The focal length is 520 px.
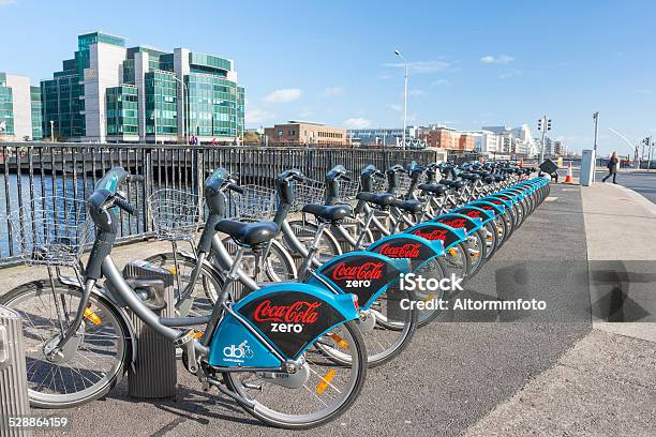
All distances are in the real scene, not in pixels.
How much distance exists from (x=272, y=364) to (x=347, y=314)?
0.47 metres

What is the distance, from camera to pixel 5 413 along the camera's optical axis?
86.8 inches

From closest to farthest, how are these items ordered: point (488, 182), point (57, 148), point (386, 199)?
point (386, 199), point (57, 148), point (488, 182)

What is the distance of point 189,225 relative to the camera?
3719 millimetres

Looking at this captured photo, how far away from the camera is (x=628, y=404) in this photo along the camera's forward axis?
3088mm

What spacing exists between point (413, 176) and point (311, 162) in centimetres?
307

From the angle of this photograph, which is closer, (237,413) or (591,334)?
(237,413)

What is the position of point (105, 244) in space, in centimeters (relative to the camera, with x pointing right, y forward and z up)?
(-118, 274, -14)

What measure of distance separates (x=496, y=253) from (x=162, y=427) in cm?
572

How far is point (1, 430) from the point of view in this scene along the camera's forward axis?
7.19 ft

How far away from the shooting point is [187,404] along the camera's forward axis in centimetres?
301

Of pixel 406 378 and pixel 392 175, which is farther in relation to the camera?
pixel 392 175

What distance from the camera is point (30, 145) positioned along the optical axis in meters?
5.38

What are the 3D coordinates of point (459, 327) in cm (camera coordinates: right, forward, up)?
(112, 441, -93)

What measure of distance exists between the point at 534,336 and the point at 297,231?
2.23 meters

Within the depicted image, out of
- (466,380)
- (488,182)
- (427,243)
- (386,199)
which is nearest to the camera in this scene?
(466,380)

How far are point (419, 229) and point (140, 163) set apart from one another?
4171 mm

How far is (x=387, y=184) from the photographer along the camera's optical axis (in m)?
7.18

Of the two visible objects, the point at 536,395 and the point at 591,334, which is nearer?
the point at 536,395

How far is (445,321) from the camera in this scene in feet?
14.9

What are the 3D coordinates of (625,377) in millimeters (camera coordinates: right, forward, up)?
(1996, 3457, -1068)

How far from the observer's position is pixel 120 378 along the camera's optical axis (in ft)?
9.70

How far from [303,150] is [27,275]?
16.9 ft
